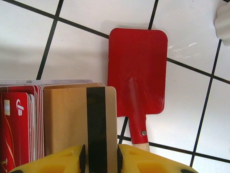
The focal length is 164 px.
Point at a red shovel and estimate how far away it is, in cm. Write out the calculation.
Position in the image: (136, 70)
Endpoints: (133, 144), (138, 29)
Size in the image = √((138 − 133)² + (144 − 29)²) = 115 px
Physical size ≈ 11.7 cm
Depth = focal length × physical size ÷ size in the image = 164 × 11.7 ÷ 115 = 16.7 cm
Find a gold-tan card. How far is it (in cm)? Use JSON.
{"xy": [68, 116], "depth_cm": 9.3}
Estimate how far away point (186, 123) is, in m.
0.199
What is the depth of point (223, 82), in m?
0.211
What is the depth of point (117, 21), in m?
0.176
